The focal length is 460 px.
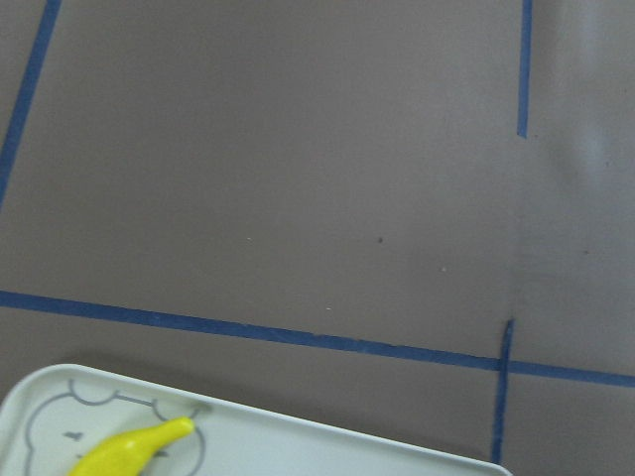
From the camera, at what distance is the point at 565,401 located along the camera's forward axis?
1.300 ft

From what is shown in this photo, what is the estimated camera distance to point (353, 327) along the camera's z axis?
359 millimetres

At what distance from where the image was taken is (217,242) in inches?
13.52

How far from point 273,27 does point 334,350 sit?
0.876 ft

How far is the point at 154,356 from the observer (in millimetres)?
320

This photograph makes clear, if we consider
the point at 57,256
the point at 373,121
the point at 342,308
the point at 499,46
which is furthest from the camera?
the point at 499,46

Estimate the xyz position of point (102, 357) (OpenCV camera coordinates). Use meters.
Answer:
(-0.146, 0.079, 0.312)

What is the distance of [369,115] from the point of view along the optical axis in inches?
15.41

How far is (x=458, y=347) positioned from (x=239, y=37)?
30.9 centimetres

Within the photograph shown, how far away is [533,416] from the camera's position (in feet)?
1.267

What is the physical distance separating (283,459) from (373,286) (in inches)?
5.67

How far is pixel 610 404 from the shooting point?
40.8 cm

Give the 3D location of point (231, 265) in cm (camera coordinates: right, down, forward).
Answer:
(-6.4, 1.8, 34.4)

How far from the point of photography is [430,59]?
1.363 feet

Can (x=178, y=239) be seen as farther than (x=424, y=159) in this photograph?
No

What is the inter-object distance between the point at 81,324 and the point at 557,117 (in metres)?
0.446

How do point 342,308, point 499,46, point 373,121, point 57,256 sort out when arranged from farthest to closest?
point 499,46 → point 373,121 → point 342,308 → point 57,256

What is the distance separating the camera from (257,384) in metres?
0.334

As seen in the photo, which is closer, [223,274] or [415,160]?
[223,274]

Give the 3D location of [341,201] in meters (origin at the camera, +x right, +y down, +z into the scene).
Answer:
(0.019, -0.031, 0.373)

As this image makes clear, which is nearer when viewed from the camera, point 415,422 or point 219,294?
point 219,294

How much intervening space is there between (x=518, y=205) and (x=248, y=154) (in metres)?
0.243

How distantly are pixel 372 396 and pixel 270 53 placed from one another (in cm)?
28.6
